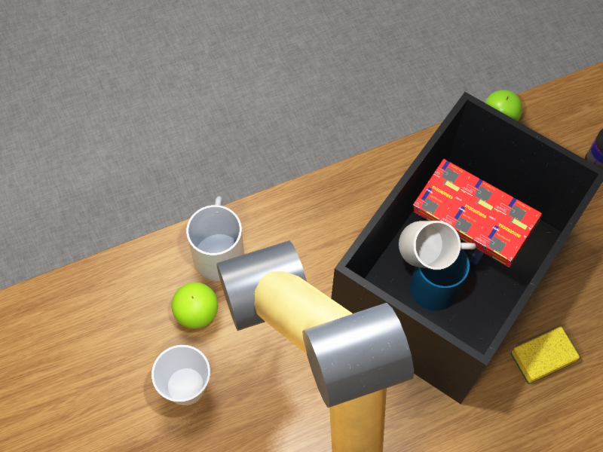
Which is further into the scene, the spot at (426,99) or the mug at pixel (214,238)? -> The spot at (426,99), by depth.
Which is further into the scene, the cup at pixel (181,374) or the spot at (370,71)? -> The spot at (370,71), by depth.
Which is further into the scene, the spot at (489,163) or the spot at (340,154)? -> The spot at (340,154), by depth.
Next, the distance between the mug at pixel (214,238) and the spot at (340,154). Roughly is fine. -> Roughly 1.1 metres.
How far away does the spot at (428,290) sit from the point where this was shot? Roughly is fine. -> Around 1.5 metres.
